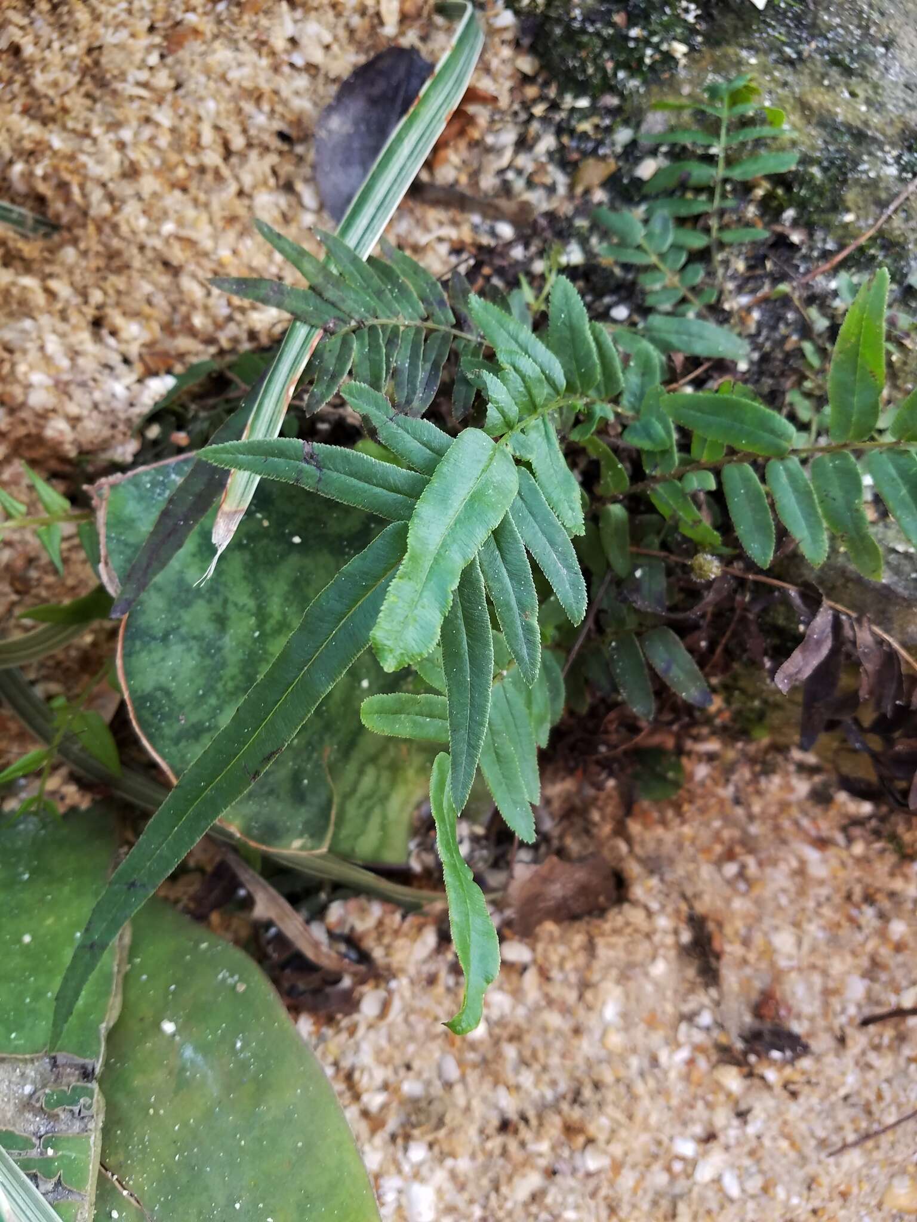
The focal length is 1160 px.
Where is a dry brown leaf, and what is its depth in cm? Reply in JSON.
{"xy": [562, 891], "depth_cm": 43.1}
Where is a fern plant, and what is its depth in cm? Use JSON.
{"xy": [705, 200], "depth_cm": 40.0}
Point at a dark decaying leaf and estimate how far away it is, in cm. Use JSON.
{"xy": [182, 511], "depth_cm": 34.5}
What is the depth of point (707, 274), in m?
0.414
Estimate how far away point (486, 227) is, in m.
0.427
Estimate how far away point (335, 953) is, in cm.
42.6
